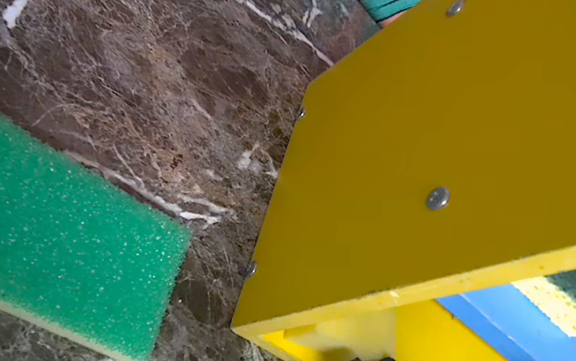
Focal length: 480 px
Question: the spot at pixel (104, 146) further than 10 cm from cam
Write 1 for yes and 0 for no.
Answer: 1

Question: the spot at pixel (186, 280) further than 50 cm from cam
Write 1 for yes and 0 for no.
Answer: 0

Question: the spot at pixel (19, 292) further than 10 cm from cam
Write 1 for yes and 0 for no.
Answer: 1

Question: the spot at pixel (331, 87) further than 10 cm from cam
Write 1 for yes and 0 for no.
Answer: 1

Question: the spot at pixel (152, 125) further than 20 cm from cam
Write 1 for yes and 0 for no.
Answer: 1

